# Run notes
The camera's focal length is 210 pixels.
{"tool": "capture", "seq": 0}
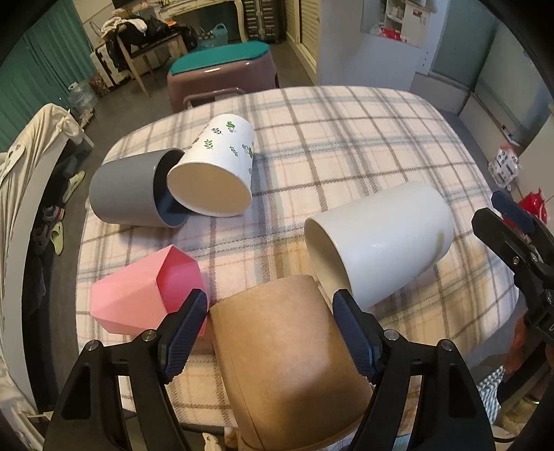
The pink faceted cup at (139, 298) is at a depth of 11.2 centimetres.
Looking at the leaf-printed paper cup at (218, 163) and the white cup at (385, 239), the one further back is the leaf-printed paper cup.
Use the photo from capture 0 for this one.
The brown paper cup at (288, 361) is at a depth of 8.2 centimetres.
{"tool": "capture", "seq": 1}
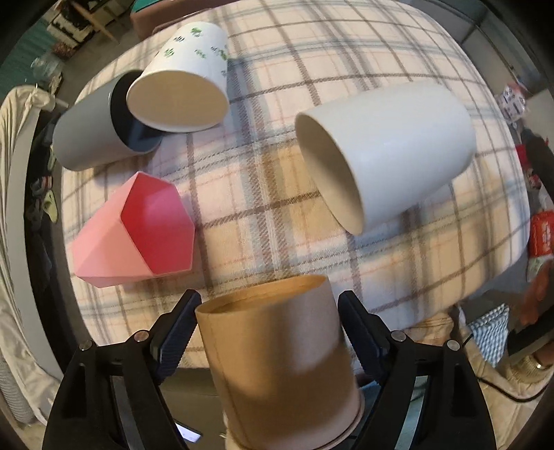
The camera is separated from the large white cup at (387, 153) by 7.0 centimetres.
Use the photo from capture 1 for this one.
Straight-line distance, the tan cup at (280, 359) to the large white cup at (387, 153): 9.1 centimetres.
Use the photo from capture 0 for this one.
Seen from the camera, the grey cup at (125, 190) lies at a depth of 14.6 centimetres.
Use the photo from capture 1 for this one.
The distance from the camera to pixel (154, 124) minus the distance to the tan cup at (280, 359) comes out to 5.8 centimetres.
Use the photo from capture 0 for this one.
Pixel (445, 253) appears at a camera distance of 12.0 centimetres.
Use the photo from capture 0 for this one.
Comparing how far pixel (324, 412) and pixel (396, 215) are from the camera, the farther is pixel (396, 215).
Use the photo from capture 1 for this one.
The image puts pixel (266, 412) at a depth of 6.9 centimetres.
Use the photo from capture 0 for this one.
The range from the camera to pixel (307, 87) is 26.2 centimetres.
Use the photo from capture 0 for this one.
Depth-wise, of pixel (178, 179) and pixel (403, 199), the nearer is pixel (403, 199).
